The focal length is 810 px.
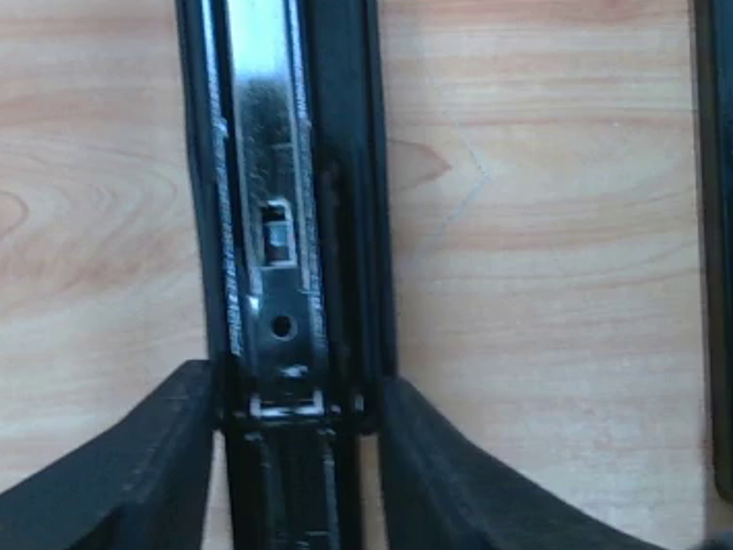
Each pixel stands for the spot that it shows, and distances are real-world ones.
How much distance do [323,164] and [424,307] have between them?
0.04m

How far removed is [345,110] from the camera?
150mm

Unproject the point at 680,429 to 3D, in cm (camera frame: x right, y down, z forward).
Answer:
(6.1, 3.0, 16.3)

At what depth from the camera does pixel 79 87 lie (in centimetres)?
16.6

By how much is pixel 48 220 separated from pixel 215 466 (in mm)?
63

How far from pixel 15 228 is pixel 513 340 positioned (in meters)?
0.11

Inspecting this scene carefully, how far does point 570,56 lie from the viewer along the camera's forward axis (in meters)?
0.16

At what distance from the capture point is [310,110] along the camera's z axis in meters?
0.15

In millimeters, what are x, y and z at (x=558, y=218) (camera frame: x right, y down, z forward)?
(38, -11, 163)

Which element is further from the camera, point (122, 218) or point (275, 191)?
point (122, 218)

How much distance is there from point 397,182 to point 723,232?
0.06 meters

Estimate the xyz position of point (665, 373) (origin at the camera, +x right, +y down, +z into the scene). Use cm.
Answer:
(5.8, 1.9, 16.3)

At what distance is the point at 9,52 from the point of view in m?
0.17

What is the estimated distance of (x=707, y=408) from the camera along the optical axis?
6.40 inches

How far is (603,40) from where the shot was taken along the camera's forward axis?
0.16 metres

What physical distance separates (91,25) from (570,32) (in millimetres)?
98

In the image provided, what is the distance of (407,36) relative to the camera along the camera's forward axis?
0.539ft

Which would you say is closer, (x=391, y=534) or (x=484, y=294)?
(x=391, y=534)

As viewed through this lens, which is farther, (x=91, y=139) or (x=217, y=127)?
(x=91, y=139)

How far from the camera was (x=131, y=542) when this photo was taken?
0.265 ft

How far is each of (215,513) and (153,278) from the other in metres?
0.05
